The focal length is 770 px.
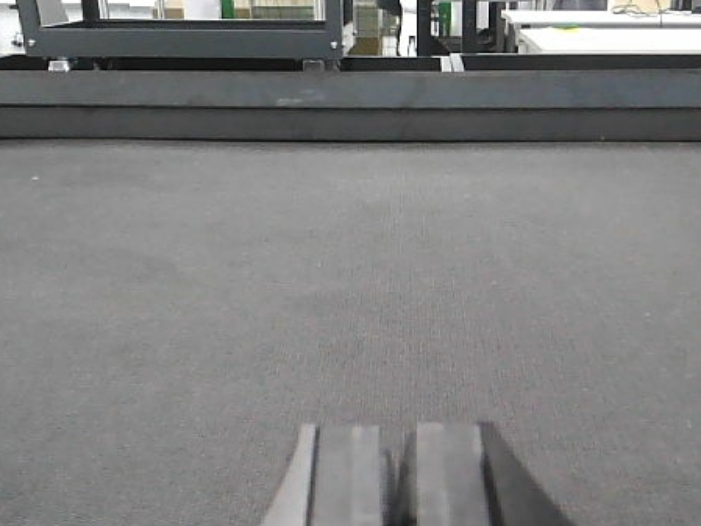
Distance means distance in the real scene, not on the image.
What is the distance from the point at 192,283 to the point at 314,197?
8.29 inches

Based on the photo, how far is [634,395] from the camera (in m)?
0.415

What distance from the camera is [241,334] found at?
0.496 meters

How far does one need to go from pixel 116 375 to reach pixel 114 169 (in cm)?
44.9

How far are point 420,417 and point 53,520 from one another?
178 mm

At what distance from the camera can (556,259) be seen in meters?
0.595

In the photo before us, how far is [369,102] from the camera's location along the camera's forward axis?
92.6cm

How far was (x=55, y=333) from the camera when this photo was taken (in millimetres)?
508

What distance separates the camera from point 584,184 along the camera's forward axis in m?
0.765

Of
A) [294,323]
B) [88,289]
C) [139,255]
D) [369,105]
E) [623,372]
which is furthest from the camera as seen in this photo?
[369,105]

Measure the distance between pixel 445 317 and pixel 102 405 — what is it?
0.217m

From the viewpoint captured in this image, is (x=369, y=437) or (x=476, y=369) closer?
(x=369, y=437)

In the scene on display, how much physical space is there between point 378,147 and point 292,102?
0.386ft

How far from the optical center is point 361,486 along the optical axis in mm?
95

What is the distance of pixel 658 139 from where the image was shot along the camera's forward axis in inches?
36.25

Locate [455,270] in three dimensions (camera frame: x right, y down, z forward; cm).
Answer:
(7.9, 0.6, 58.2)

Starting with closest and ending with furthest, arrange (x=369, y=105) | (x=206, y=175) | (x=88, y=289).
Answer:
(x=88, y=289) → (x=206, y=175) → (x=369, y=105)

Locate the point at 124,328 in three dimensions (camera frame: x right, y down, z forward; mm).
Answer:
(-146, 43, 511)

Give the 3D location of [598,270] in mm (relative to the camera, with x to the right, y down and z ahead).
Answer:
(187, 6, 573)

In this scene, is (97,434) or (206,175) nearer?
(97,434)

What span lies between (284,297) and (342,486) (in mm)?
455

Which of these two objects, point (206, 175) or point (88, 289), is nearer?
point (88, 289)

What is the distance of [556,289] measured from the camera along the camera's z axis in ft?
1.787
